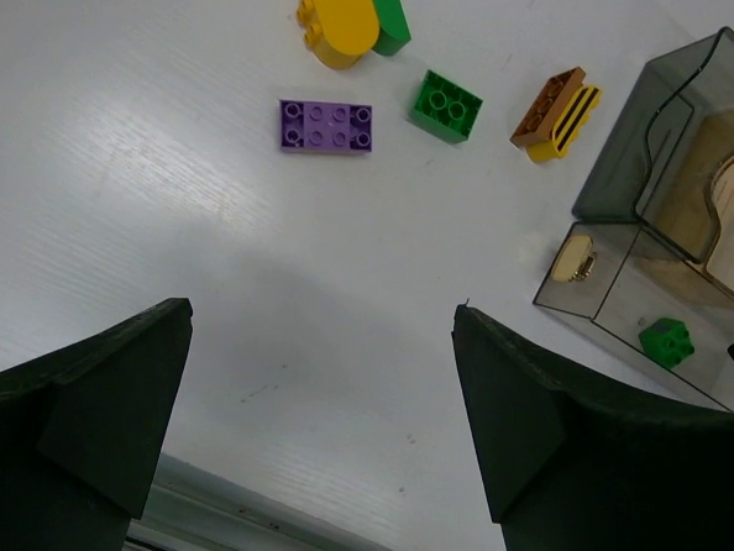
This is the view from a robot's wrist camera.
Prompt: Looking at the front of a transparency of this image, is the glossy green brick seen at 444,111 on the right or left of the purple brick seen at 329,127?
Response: right

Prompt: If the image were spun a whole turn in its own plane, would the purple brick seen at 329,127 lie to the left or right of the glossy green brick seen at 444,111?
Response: left

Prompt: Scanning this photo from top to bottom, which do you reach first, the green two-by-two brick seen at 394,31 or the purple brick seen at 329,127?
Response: the green two-by-two brick

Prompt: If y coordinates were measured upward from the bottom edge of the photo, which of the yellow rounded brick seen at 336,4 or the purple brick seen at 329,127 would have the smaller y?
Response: the purple brick

